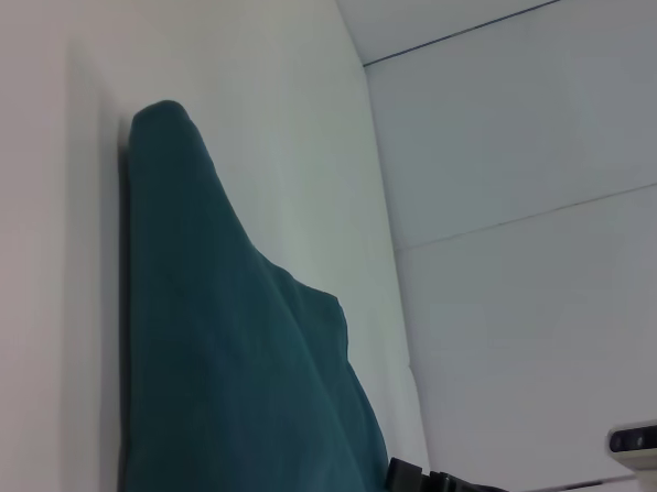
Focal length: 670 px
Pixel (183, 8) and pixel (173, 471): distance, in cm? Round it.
Roughly 31 cm.
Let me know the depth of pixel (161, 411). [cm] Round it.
Roughly 25 cm.
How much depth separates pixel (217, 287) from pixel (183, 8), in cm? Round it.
Roughly 16 cm.
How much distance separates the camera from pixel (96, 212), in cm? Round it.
Roughly 28 cm.
